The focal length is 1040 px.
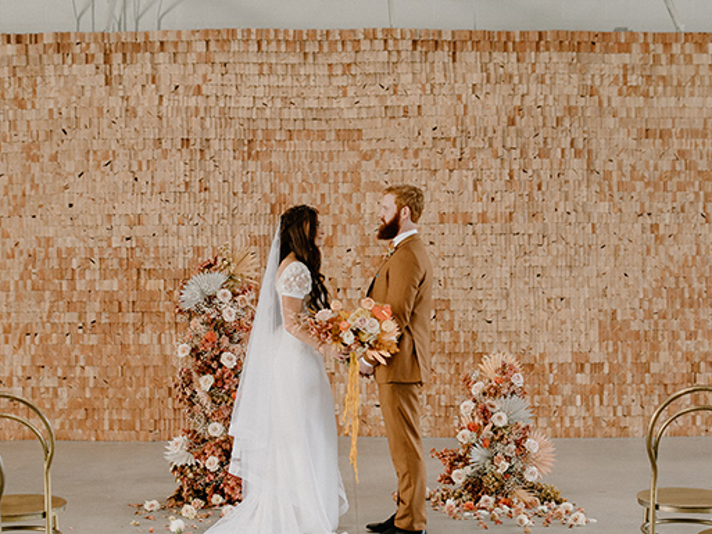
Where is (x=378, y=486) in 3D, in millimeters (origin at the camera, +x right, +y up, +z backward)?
(160, -1576, -7452)

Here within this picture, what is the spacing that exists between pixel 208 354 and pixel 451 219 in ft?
12.2

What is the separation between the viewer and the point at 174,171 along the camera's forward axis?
9749 mm

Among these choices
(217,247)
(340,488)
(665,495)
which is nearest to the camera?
(665,495)

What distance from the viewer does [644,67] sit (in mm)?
9909

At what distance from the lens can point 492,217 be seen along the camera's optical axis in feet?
32.0

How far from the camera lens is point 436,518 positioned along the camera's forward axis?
255 inches

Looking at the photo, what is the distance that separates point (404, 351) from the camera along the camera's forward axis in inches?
224

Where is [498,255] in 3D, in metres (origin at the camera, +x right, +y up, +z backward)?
(1.34, 0.10, -9.75)

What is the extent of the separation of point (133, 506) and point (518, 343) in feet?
13.9

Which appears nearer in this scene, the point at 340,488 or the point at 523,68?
the point at 340,488

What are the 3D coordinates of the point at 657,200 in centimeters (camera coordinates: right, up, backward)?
(284, 63, -985)

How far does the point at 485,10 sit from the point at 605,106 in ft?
5.60

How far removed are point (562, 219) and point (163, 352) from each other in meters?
3.94

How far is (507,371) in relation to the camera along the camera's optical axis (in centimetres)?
665

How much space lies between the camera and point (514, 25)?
35.0 ft

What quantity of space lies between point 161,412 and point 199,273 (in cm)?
319

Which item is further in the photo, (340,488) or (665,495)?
(340,488)

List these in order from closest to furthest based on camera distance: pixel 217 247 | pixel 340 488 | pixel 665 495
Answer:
pixel 665 495 < pixel 340 488 < pixel 217 247

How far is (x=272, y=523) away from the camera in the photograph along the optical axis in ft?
17.5

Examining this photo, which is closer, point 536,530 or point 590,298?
point 536,530

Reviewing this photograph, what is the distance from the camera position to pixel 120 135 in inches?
385

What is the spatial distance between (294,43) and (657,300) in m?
4.16
